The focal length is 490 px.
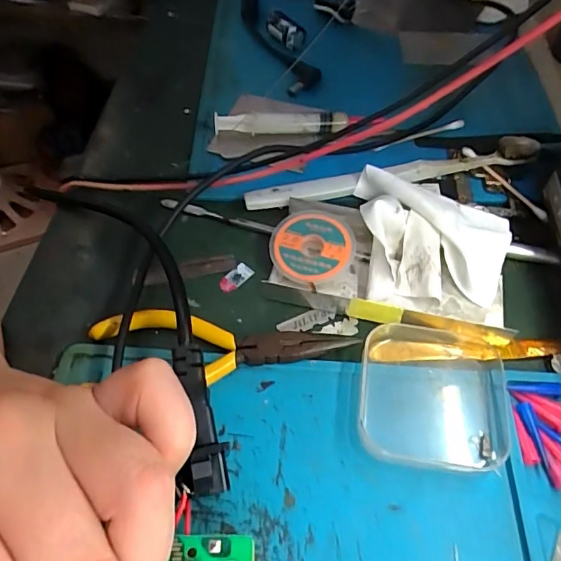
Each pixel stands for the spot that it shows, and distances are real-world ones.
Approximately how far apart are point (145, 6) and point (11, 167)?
0.64m

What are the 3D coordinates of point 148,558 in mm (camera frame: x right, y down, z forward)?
(-35, 73, 129)

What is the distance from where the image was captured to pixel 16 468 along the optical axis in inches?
4.99

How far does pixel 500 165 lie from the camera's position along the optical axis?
0.31m

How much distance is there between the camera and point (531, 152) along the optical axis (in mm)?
304

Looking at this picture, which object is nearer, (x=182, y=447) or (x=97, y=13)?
(x=182, y=447)

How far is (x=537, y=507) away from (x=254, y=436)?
12.0cm

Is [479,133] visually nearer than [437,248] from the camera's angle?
No

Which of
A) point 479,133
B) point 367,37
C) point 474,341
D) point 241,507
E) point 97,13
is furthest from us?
point 97,13

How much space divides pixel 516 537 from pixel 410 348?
0.293ft

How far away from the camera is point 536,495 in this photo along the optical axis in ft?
0.67

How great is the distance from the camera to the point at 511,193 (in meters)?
0.30

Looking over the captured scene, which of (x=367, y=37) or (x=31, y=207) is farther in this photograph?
(x=31, y=207)

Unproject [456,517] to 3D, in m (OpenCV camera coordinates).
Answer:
(0.072, 0.097, 0.201)

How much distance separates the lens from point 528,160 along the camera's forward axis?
305 millimetres

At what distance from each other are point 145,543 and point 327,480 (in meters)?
0.10

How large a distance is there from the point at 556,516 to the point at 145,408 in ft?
0.56

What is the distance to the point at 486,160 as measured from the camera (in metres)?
0.31

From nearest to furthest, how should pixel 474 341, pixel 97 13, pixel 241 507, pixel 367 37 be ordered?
pixel 241 507 → pixel 474 341 → pixel 367 37 → pixel 97 13

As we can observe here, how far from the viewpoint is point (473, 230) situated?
26.7 cm

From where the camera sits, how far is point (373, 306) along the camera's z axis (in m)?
0.24

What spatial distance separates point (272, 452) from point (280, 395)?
0.088ft

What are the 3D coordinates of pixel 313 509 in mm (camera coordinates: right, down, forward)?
(14, 94, 203)
